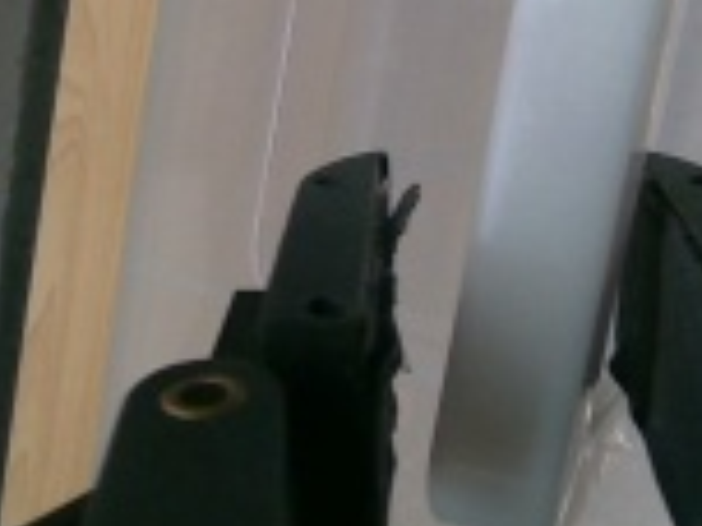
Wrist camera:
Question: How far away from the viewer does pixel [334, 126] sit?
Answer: 374 millimetres

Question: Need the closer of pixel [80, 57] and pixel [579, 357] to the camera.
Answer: Pixel [579, 357]

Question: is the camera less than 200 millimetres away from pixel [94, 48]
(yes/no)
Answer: No

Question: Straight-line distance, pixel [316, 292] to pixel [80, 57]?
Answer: 404 millimetres

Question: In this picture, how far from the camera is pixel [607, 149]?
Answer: 88 millimetres

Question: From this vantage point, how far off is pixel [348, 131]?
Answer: 370 millimetres

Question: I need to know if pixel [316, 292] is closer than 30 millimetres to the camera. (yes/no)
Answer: No

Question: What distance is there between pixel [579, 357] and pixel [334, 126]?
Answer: 288 millimetres

